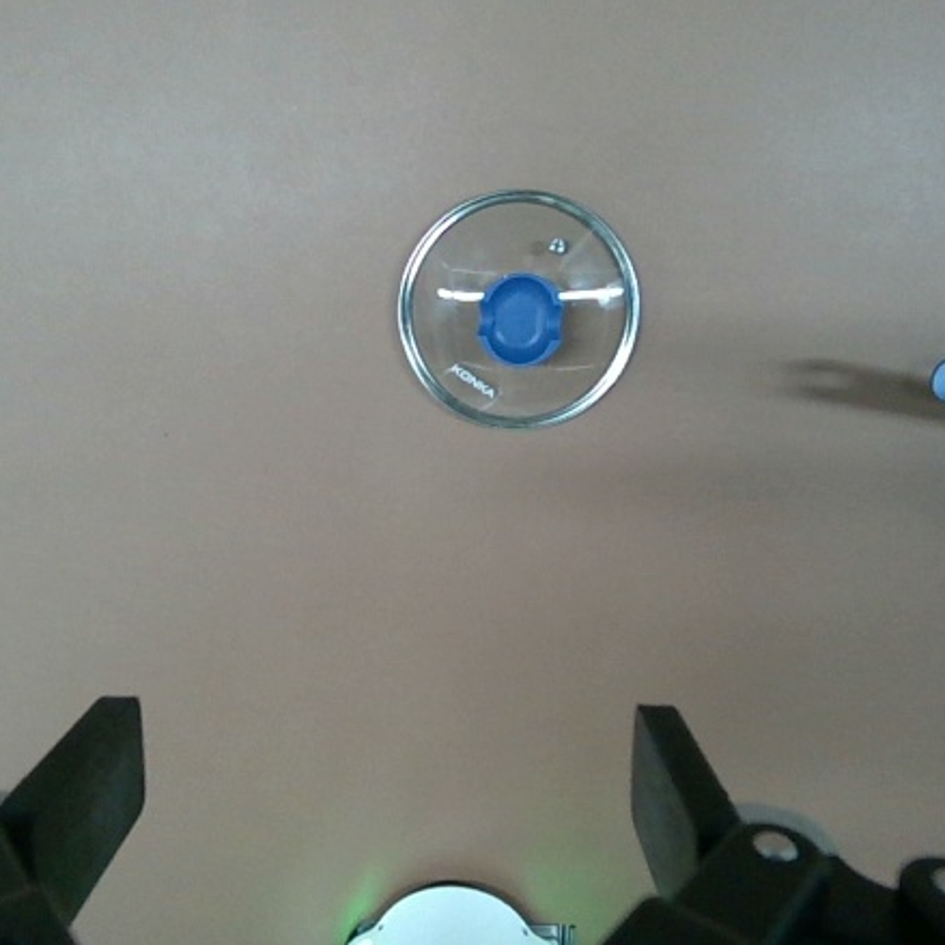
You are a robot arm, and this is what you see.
Query: Along the gripper's forward direction, how far do the fingertips have left to the blue knob? Round it.
Result: 40 cm
Query: For the next grasp on the blue knob, shift left or shift right?
Result: Right
Query: Looking at the wrist feed, should the fingers be moved up or down to point at the blue knob?
Result: Up
